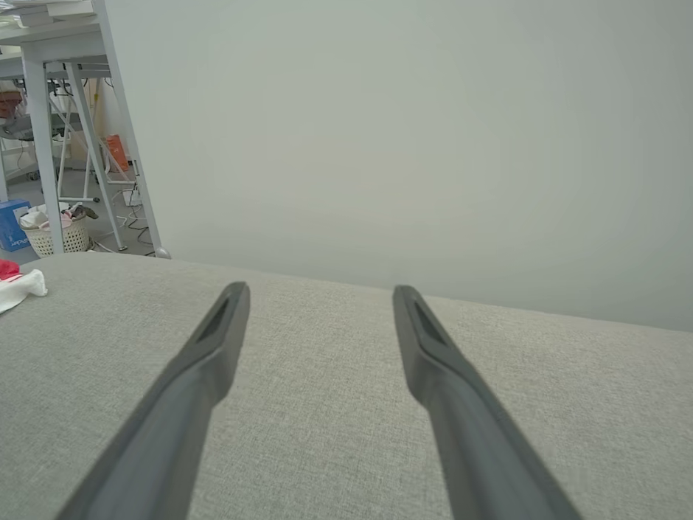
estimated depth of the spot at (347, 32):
52.8 centimetres
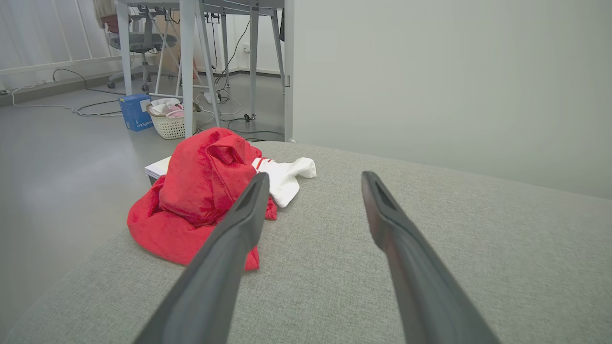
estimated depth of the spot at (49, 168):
107.0 centimetres
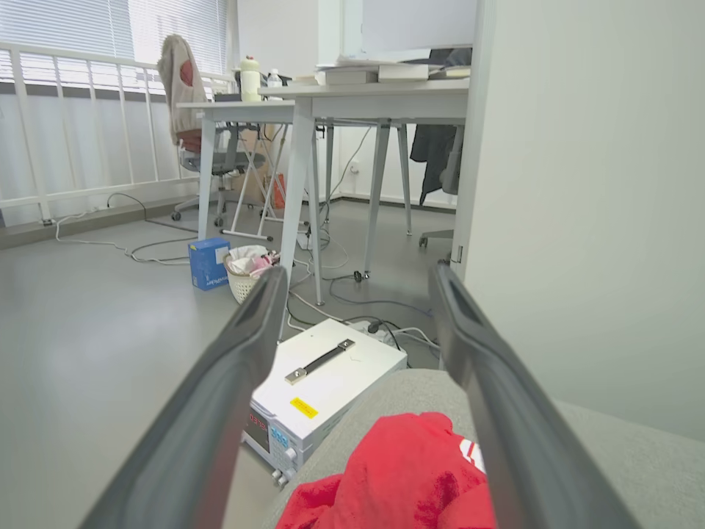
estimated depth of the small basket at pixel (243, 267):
133.9 centimetres
